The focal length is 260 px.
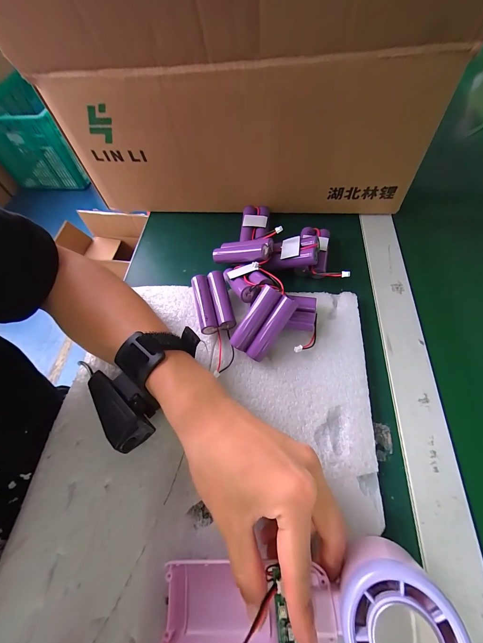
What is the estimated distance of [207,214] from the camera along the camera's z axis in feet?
1.260

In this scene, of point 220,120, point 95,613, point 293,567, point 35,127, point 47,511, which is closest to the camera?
point 293,567

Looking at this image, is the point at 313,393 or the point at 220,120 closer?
the point at 313,393

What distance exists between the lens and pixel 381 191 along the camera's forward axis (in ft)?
1.067

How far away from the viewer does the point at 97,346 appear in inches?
9.21

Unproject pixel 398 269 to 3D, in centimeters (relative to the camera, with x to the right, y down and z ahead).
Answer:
(18.5, -6.1, 30.9)

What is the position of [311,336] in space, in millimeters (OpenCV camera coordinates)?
(70, 15, 262)

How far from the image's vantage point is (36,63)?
0.245m

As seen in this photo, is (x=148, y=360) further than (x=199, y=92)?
No

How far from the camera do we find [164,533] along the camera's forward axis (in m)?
0.199

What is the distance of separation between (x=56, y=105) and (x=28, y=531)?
394 mm

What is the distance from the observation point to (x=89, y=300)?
0.241 m

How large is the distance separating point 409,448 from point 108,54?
0.426 m

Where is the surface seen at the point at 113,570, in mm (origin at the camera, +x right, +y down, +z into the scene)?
(-91, 178, 190)

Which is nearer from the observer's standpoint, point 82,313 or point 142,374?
point 142,374

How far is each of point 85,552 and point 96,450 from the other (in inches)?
2.69

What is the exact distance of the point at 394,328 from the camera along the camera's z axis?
0.276 metres

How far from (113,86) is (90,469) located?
353mm

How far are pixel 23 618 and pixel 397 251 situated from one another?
1.529 feet

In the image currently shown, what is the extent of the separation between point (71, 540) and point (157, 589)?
0.241 feet

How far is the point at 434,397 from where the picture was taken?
238 mm

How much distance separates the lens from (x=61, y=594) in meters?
0.183

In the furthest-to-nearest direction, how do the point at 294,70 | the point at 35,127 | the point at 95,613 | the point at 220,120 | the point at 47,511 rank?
the point at 35,127 > the point at 220,120 > the point at 294,70 > the point at 47,511 > the point at 95,613
